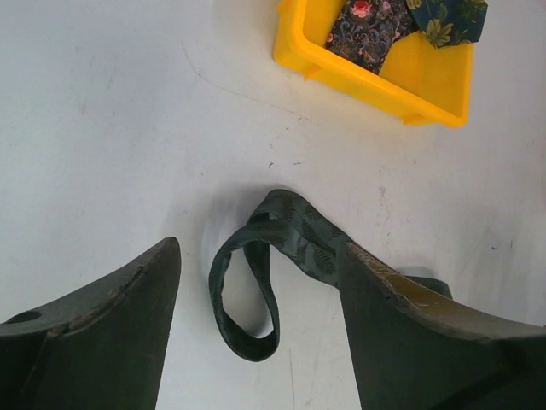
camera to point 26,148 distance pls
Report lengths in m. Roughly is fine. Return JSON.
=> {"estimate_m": 0.26}
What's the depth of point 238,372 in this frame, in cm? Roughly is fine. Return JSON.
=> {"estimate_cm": 34}
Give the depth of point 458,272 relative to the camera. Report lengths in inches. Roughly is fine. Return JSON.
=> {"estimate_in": 20}
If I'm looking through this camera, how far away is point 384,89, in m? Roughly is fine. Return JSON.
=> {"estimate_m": 0.36}
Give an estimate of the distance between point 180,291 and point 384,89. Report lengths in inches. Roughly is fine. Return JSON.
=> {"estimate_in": 11}
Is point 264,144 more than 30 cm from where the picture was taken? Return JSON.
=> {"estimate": true}
